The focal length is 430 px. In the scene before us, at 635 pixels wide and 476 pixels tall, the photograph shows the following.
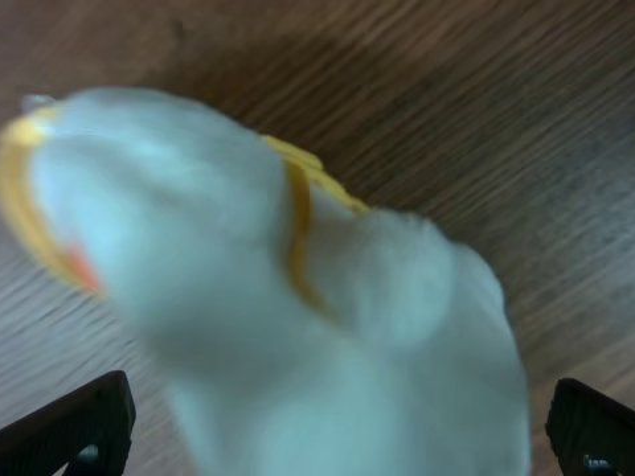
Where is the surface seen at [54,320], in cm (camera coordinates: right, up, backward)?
(-8.8, -2.8, -15.0)

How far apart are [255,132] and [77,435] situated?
0.292ft

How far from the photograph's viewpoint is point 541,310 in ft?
0.445

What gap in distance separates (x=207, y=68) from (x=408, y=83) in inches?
2.36

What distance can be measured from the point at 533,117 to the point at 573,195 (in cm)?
2.7

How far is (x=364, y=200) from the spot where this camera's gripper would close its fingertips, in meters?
0.061

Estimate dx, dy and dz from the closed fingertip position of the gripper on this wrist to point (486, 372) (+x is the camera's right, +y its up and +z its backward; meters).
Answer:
(0.047, -0.008, -0.039)

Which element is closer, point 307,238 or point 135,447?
point 307,238

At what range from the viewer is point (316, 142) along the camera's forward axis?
0.131m

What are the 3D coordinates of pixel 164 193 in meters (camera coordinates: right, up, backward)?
(-0.042, 0.012, -0.123)

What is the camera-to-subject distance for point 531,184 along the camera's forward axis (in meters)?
0.128

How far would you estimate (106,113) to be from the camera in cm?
12.6

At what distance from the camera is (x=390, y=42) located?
0.406 ft

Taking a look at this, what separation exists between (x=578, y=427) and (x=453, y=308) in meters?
0.053

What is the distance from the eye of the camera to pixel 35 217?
135 millimetres

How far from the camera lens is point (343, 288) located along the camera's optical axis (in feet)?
0.416

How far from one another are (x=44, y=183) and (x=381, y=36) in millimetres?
107

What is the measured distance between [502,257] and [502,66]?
2.28 inches

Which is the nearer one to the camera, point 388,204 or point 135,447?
point 388,204

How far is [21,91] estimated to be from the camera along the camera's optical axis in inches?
5.35

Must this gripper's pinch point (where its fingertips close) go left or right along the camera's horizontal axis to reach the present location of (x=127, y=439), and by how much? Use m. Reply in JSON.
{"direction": "left", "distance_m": 0.048}

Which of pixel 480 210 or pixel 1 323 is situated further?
pixel 1 323

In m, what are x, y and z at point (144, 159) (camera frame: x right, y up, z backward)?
(-0.048, 0.022, -0.124)

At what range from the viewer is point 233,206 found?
12.3cm

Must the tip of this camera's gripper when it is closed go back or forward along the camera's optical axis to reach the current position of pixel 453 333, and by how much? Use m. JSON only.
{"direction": "forward", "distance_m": 0.035}
